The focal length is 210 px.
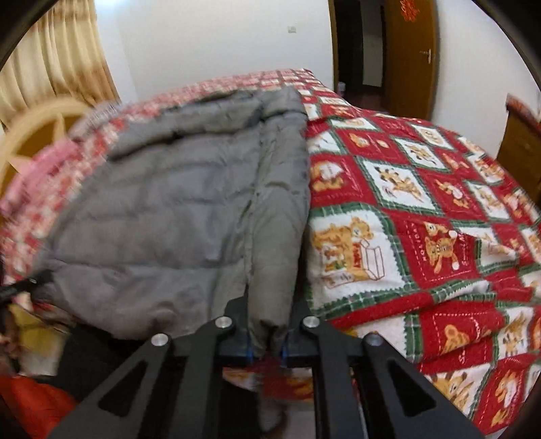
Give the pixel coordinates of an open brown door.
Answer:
(409,51)

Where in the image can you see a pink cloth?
(44,169)

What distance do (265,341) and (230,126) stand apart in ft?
1.080

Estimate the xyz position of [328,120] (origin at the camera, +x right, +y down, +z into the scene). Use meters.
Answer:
(0.125, -0.214, 0.349)

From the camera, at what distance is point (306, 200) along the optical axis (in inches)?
6.05

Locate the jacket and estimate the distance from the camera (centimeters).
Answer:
(176, 209), 21.9 centimeters

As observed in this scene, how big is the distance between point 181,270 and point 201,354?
0.432 feet

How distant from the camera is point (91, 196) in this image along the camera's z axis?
0.269 metres

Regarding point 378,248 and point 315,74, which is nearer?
point 378,248

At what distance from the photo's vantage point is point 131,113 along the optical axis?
924 millimetres

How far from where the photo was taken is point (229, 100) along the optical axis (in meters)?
0.408

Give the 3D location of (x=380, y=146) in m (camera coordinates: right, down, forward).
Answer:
(0.169, -0.124, 0.250)

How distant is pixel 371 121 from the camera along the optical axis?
316 mm

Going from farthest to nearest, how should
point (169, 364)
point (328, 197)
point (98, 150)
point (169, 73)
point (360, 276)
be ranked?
1. point (169, 73)
2. point (98, 150)
3. point (328, 197)
4. point (360, 276)
5. point (169, 364)

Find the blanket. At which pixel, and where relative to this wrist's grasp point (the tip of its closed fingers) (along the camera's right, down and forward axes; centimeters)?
(423, 220), offset (15.1, -4.7, 2.7)

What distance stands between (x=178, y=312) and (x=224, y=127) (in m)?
0.293

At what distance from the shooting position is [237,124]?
12.45 inches

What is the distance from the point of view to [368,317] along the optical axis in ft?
0.345

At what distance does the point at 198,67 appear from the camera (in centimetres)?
164.6

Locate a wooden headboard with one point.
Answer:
(37, 128)

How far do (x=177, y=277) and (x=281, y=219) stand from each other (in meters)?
0.114

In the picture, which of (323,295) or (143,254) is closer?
(323,295)
